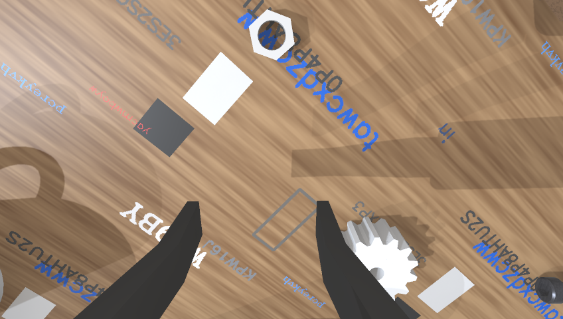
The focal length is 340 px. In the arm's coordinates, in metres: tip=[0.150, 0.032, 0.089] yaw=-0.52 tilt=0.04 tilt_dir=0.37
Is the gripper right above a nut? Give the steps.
Nut: at (287, 29)
Going straight down, the gripper lands at: (262, 169)
Offset right in the picture ≈ 0.014 m
Offset up in the picture ≈ 0.072 m
Picture right, in the arm's axes = (cos(yaw), sin(yaw)) = (cos(-0.52), sin(-0.52)) = (0.868, -0.497)
Picture up, in the arm's axes = (-sin(yaw), cos(yaw)) = (0.497, 0.868)
Move = offset right × picture right + offset up × picture up = 0.014 × (0.868, -0.497) + 0.072 × (0.497, 0.868) = (0.048, 0.056) m
Goal = tip + move = (0.150, 0.032) + (0.048, 0.056) = (0.198, 0.088) m
Length of the move = √(0.048² + 0.056²) = 0.074 m
Lined up (within 0.02 m)? 0.074 ≥ 0.02, so no
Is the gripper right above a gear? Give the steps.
Gear: at (382, 254)
Going straight down, the gripper lands at: (262, 169)
Offset right in the picture ≈ 0.065 m
Offset up in the picture ≈ -0.040 m
Picture right, in the arm's axes = (cos(yaw), sin(yaw)) = (cos(-0.52), sin(-0.52)) = (0.868, -0.497)
Picture up, in the arm's axes = (-sin(yaw), cos(yaw)) = (0.497, 0.868)
Move = offset right × picture right + offset up × picture up = 0.065 × (0.868, -0.497) + (-0.040) × (0.497, 0.868) = (0.037, -0.067) m
Goal = tip + move = (0.150, 0.032) + (0.037, -0.067) = (0.187, -0.035) m
Length of the move = √(0.037² + (-0.067)²) = 0.077 m
Lined up (within 0.02 m)? 0.077 ≥ 0.02, so no
